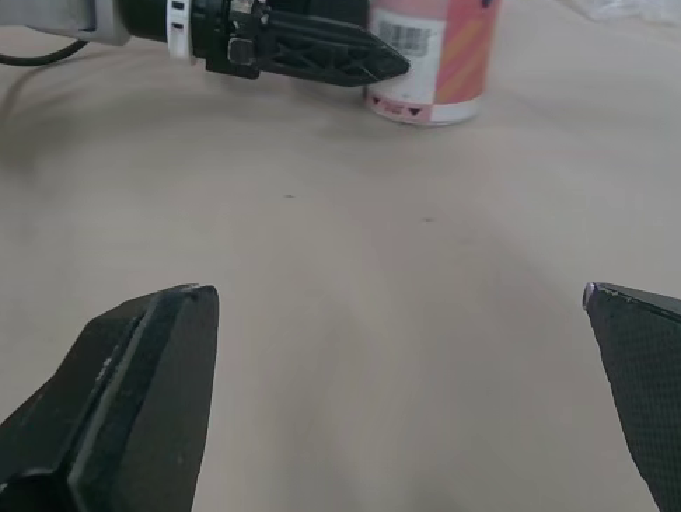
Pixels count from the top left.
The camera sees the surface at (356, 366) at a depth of 6.8 inches.
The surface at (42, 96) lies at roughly 12.5 inches from the camera.
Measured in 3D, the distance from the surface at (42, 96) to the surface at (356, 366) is 10.3 inches.
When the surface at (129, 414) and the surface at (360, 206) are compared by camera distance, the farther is the surface at (360, 206).
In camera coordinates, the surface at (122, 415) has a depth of 2.4 inches.
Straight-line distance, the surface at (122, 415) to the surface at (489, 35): 10.8 inches.
